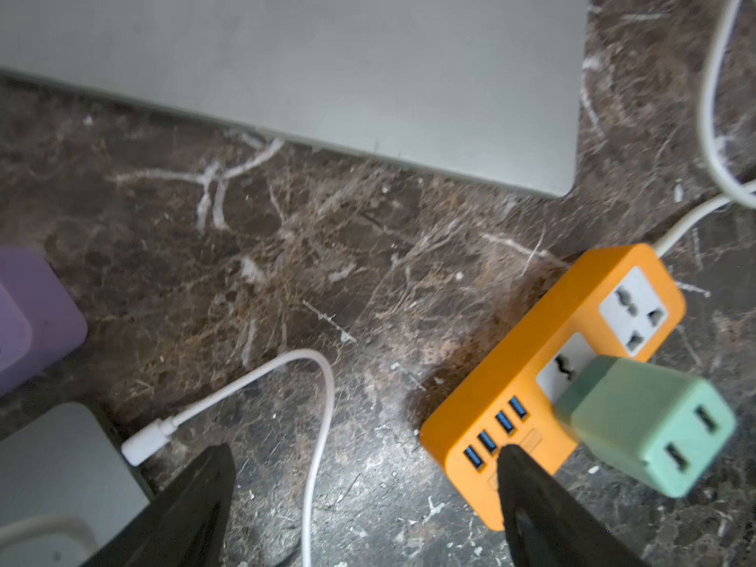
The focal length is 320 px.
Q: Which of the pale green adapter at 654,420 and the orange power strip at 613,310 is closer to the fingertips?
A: the pale green adapter
